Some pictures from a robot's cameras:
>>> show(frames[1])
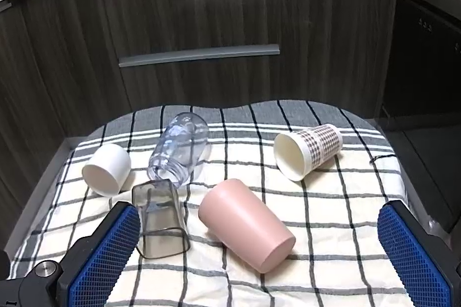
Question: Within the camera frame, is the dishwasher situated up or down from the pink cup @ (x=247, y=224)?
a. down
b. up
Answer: b.

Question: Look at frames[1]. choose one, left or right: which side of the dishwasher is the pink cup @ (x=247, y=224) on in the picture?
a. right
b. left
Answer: b.

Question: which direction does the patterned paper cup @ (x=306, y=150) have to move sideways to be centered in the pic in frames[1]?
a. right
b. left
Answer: b.

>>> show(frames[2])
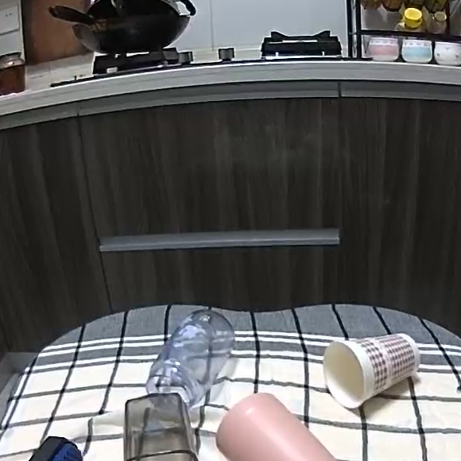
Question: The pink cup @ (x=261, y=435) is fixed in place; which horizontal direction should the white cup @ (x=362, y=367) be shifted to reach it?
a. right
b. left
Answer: b.

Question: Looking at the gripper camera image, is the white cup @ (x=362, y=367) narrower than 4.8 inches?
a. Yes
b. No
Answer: a.

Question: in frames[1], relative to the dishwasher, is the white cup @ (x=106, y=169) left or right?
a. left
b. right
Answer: a.

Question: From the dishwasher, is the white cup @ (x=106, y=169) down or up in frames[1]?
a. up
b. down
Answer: b.

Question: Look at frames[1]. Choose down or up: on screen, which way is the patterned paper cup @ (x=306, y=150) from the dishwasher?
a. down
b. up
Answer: a.

